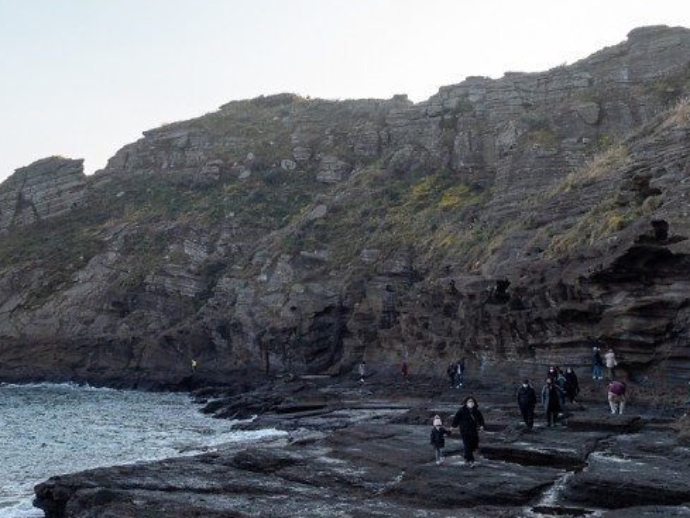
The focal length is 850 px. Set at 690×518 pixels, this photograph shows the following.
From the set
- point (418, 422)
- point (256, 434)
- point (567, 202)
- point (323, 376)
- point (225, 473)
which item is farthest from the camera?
point (323, 376)

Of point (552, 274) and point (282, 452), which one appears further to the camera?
point (552, 274)

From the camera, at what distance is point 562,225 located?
47121mm

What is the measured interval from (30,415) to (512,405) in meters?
30.8

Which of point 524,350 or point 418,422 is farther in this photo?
point 524,350

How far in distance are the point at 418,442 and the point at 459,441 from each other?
1.20 meters

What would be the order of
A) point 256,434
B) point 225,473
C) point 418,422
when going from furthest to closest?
point 256,434 → point 418,422 → point 225,473

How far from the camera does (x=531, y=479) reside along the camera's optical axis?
1969 centimetres

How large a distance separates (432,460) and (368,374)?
129ft

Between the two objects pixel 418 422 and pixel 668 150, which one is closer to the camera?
pixel 418 422

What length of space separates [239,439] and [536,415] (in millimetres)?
12517

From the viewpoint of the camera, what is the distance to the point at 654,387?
32941mm

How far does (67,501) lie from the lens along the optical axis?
1907 centimetres

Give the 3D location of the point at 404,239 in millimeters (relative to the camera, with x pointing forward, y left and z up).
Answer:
(68833, -4650, 1688)

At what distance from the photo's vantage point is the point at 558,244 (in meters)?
43.8

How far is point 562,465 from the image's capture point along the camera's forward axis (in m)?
21.4

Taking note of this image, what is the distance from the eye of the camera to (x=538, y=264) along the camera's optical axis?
42612 mm

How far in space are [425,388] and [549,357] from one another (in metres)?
9.11

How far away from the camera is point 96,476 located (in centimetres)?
2036

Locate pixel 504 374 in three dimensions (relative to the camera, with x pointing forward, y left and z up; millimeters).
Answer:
(45876, -8210, -5913)

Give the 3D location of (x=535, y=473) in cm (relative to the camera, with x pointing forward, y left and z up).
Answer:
(2043, -431, -485)

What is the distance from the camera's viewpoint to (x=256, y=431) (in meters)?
40.4

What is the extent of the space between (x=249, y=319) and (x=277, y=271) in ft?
16.7
